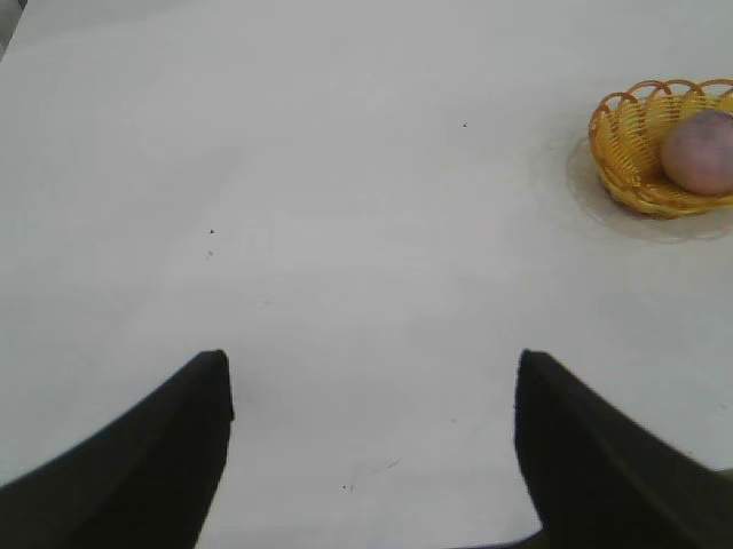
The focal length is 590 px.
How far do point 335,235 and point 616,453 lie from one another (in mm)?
353

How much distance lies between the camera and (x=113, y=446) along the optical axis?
81mm

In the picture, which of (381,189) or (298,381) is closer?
(298,381)

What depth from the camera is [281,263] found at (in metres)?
0.415

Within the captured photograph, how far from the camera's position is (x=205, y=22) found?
22.56 inches

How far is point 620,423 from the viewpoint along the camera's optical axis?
0.095 metres

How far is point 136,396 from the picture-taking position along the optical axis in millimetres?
358

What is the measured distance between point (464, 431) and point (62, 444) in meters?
0.232

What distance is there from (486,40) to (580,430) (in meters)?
0.532

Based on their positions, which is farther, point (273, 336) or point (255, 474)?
point (273, 336)

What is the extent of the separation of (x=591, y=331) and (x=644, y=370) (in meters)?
0.038

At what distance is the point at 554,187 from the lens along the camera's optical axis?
0.461 metres

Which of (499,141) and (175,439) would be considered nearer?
(175,439)

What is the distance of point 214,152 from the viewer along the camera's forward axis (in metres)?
0.475

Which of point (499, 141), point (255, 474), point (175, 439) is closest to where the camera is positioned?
point (175, 439)

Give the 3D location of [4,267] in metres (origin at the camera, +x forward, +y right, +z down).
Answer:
(0.409, -0.253, 0.005)

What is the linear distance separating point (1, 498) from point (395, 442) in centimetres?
29.2

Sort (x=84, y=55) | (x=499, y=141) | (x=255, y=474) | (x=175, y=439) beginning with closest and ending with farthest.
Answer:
(x=175, y=439), (x=255, y=474), (x=499, y=141), (x=84, y=55)

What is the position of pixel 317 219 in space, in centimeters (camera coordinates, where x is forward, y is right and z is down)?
(43.8, -4.2, -3.0)

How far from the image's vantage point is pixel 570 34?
57.4 cm

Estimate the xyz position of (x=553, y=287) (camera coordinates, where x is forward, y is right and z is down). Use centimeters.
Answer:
(40.8, 12.4, 1.9)

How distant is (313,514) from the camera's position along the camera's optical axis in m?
0.322

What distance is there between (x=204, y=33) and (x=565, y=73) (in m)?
0.338
